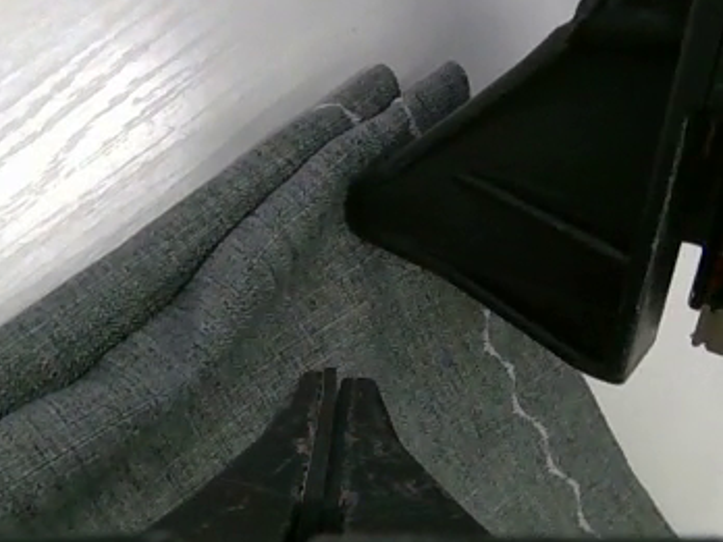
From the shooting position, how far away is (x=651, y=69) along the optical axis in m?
0.136

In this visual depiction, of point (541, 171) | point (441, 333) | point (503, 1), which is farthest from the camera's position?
point (503, 1)

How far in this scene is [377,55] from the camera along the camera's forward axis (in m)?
0.224

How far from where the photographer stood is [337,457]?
9.9cm

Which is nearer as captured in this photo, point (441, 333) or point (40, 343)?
point (40, 343)

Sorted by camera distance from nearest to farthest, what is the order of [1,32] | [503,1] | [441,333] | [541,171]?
[541,171] < [1,32] < [441,333] < [503,1]

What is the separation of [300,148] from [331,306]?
0.039 meters

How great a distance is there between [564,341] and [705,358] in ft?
0.513

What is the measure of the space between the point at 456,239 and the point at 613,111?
1.83 inches

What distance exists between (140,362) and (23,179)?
0.156 feet

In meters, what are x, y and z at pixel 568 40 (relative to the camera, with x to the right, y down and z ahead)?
(0.036, -0.040, 0.142)

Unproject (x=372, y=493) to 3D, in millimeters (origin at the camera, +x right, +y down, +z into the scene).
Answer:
(1, 24, 87)

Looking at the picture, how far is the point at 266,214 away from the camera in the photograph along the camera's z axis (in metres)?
0.189

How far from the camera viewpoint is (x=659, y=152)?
13.0 centimetres

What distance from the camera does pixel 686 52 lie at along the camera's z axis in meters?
0.122

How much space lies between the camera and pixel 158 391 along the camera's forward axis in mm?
173

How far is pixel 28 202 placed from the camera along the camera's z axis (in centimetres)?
17.8

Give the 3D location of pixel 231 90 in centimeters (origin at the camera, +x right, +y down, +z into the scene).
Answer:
(-3.2, -4.5, 20.3)

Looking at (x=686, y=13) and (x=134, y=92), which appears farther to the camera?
(x=134, y=92)

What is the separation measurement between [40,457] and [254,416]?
0.050 m

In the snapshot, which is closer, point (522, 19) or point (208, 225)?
point (208, 225)

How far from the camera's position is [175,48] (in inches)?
7.72

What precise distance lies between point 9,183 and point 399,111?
0.302ft
